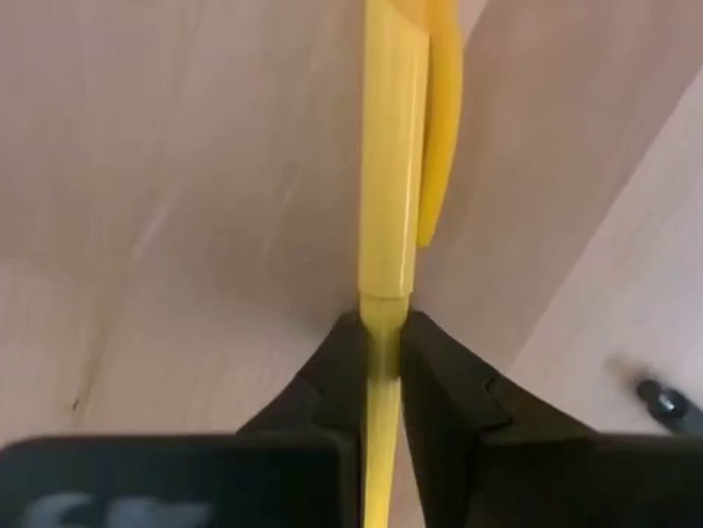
Identify the one closer to the camera: point (552, 483) or point (368, 88). Answer in a sentence.
Answer: Between point (552, 483) and point (368, 88), the one closer to the camera is point (552, 483).
does the yellow pen @ (391, 163) sit further than 5.9 cm away from the lens
Answer: yes
Would you say point (607, 151) sits under 22 cm away from the camera?
Answer: yes
Point (523, 50) — depth? I need it in cm. Answer in a sentence.
Answer: The camera's distance to point (523, 50) comes out to 8.2 cm.
Please report the distance between the lens and point (242, 401). I need it in cm. Answer in a sentence.
Answer: Point (242, 401) sits 9.9 cm from the camera.
How much distance separates the camera from point (681, 55)? I need it in cm. Answer in a sentence.
Answer: Point (681, 55) lies at roughly 8.8 cm from the camera.
Work out how far point (207, 195) is from the camera's viewpoint. I need it in cm. Answer in a sentence.
Answer: In this image, the depth of point (207, 195) is roughly 8.1 cm.
